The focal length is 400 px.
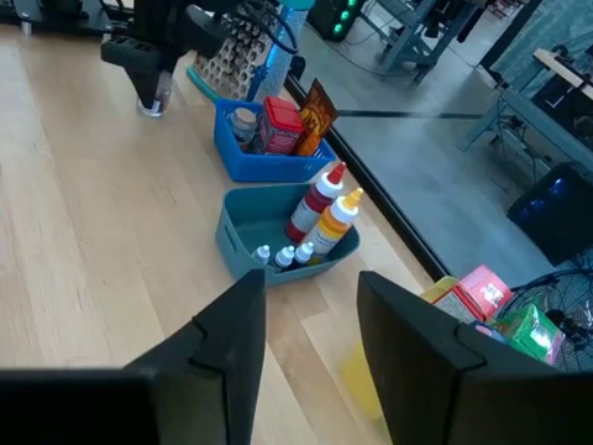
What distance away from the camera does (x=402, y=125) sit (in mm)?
3061

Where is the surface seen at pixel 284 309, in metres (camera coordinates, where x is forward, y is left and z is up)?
(0.432, 0.013, -0.093)

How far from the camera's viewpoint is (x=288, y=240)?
500 millimetres

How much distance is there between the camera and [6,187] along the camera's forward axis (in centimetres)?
38.0

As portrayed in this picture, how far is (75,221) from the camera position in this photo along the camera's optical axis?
0.389 metres

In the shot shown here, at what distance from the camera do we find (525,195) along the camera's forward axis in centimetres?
273.6

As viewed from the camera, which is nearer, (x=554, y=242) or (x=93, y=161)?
(x=93, y=161)

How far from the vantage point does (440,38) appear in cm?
376.5

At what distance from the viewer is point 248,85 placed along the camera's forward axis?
613 mm

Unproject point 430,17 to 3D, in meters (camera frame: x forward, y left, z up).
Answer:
(3.528, -1.167, 1.786)

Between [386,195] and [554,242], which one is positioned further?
[554,242]

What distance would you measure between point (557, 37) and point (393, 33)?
5.981 feet

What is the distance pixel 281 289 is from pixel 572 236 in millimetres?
2730

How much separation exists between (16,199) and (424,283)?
498 millimetres

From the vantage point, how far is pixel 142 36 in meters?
0.455

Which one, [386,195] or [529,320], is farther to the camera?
[386,195]

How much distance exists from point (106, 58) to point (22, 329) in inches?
11.29
